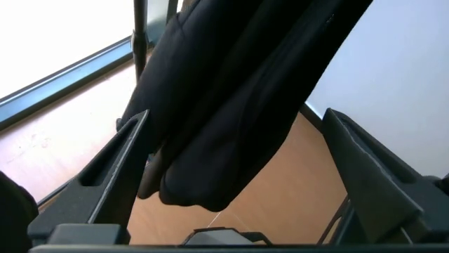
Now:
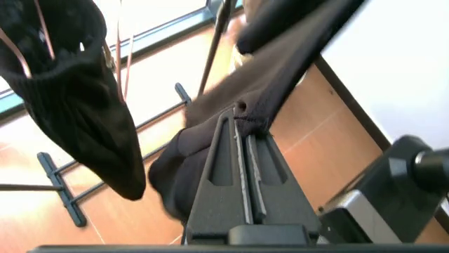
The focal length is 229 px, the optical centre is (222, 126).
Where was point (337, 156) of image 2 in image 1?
[302, 168]
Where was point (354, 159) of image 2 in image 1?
[319, 168]
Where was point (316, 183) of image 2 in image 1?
[286, 201]
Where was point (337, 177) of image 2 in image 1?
[306, 190]
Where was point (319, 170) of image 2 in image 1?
[287, 187]
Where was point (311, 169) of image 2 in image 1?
[279, 187]
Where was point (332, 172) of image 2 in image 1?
[300, 186]
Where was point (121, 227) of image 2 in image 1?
out of view
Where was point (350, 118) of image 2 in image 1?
[308, 126]
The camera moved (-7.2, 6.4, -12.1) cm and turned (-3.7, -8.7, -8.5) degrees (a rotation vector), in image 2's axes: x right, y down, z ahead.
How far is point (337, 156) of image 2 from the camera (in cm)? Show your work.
In image 1: (302, 168)
Lens distortion: small
With the camera's turn undone = (302, 168) rotated by (3.7, 8.7, 8.5) degrees = (336, 170)
Shift in y = 170 - 156 = 14 px
Pixels from centre = 170 - 126 = 44 px
Depth = (focal length * move down - pixels from centre * move ahead) / shift = (229 * 6.4 - 44 * (-12.1)) / 14 = (1465.6 - (-532.4)) / 14 = 1998 / 14 = 142.7 cm
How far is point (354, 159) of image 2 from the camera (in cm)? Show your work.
In image 1: (319, 168)
Lens distortion: small
With the camera's turn undone = (319, 168) rotated by (3.7, 8.7, 8.5) degrees = (355, 173)
Shift in y = 173 - 159 = 14 px
Pixels from centre = 173 - 126 = 47 px
Depth = (focal length * move down - pixels from centre * move ahead) / shift = (229 * 6.4 - 47 * (-12.1)) / 14 = (1465.6 - (-568.7)) / 14 = 2034.3 / 14 = 145.3 cm
